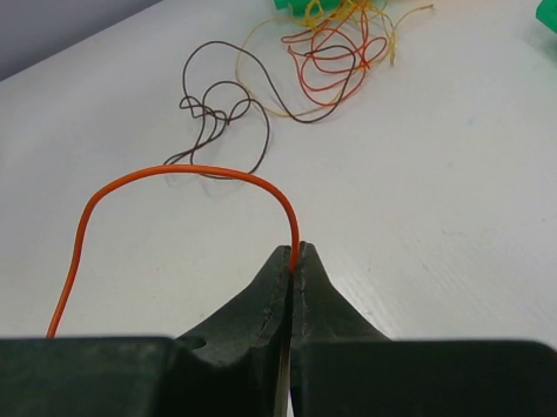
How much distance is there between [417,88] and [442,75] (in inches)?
0.97

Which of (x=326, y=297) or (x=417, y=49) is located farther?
(x=417, y=49)

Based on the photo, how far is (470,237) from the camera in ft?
0.913

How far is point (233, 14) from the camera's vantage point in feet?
1.829

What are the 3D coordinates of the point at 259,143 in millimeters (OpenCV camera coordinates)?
(-16, -55, 395)

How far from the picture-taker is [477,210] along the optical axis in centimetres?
28.8

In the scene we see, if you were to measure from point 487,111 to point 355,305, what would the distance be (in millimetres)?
183

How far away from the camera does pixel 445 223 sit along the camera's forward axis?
0.951ft

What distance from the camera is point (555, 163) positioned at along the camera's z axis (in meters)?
0.290

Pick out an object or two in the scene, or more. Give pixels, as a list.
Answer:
- orange wire (170,169)

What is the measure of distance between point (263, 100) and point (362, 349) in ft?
1.356

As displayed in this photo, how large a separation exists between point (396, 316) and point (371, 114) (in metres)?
0.177

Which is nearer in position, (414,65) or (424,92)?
(424,92)

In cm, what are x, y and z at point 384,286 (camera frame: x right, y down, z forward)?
(6.4, 4.7, 27.8)

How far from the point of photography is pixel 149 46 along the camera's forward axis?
1.874 feet

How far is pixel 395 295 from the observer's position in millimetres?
272

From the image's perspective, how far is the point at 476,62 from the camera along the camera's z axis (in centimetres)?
37.3

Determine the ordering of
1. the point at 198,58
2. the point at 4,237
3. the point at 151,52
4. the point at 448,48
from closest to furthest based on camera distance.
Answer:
the point at 448,48 < the point at 4,237 < the point at 198,58 < the point at 151,52
